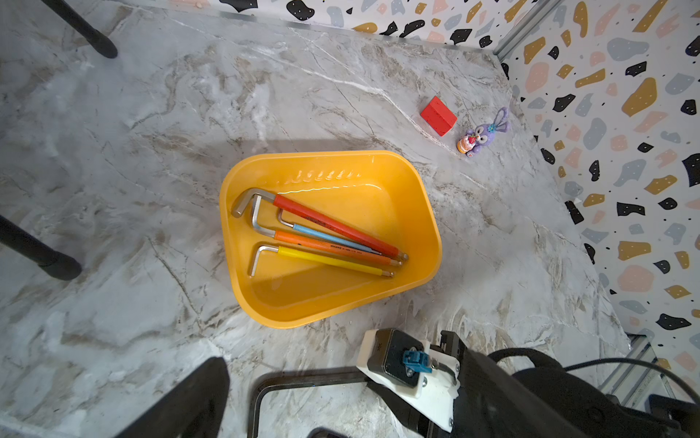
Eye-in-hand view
From the wrist camera view, is the small red block on the gripper's left side?
Answer:
nope
How far is the small red block displaced vertically from the end effector's aim, in the end effector frame?
Answer:
Viewed through the wrist-mounted camera, the small red block is displaced vertically from the gripper's boresight by 6 cm up.
How much further along its pointing direction must the tool tip go to reach the level of the small red block?
Answer:
Along the tool axis, the small red block sits beyond the tool tip by 41 cm.
